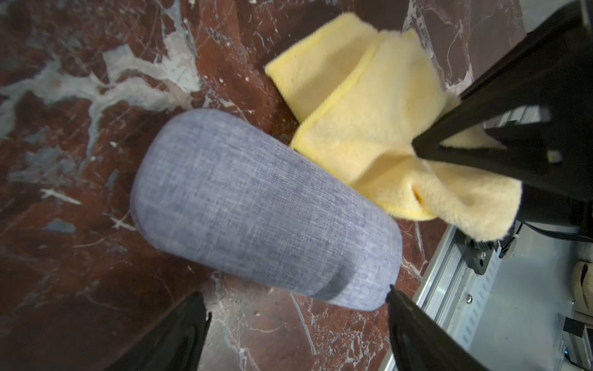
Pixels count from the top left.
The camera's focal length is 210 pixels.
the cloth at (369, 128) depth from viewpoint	4.7 in
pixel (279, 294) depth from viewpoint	5.3 in
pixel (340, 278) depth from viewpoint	4.2 in
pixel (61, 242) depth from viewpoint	3.4 in
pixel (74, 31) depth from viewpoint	3.4 in
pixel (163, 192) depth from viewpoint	3.0 in
